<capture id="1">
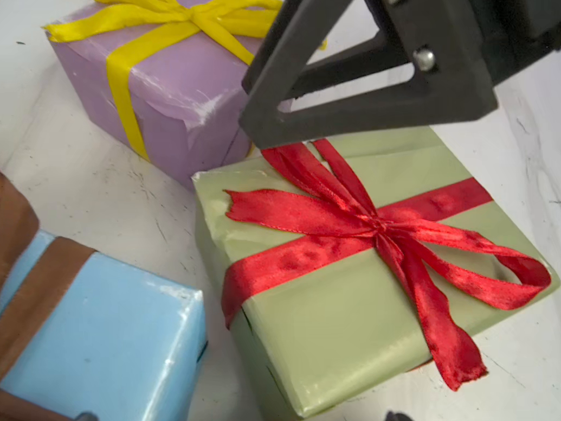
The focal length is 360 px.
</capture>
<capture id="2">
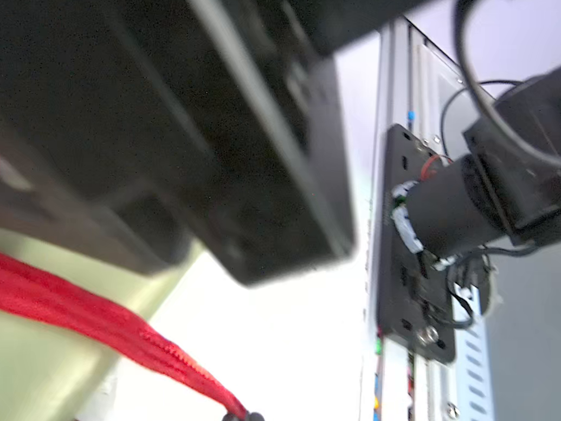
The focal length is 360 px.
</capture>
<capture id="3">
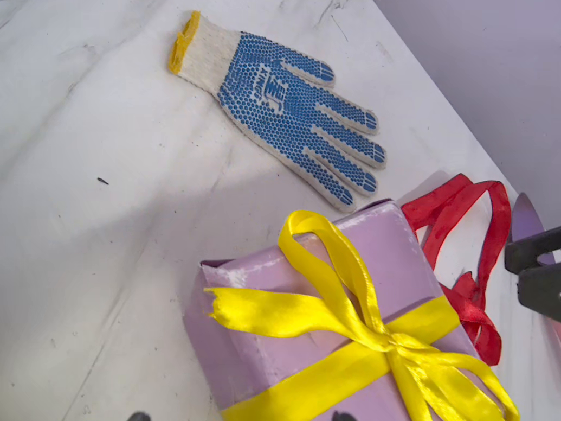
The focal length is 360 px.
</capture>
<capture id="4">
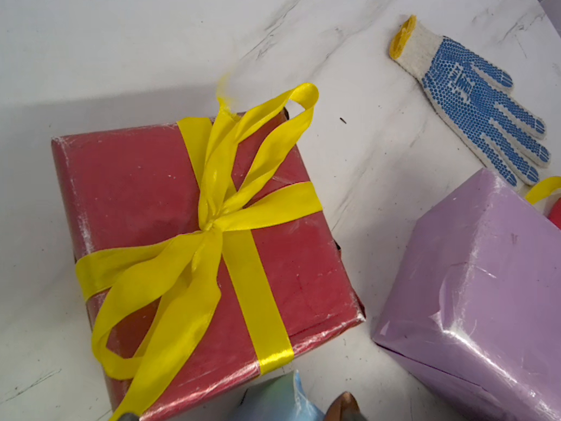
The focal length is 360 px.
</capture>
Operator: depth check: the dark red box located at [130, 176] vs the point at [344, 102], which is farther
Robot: The point at [344, 102]
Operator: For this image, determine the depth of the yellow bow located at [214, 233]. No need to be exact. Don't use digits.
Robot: One hundred seventy-eight millimetres
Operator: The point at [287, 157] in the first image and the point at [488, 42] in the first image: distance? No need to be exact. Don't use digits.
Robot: One hundred seven millimetres
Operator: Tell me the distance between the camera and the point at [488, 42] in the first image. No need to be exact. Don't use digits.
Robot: One hundred ten millimetres
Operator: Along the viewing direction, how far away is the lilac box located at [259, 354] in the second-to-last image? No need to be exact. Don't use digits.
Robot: One hundred fifty-seven millimetres
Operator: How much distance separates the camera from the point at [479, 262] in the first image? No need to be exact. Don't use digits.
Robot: Two hundred five millimetres
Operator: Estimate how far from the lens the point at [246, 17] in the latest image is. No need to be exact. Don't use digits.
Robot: Three hundred fifty-eight millimetres
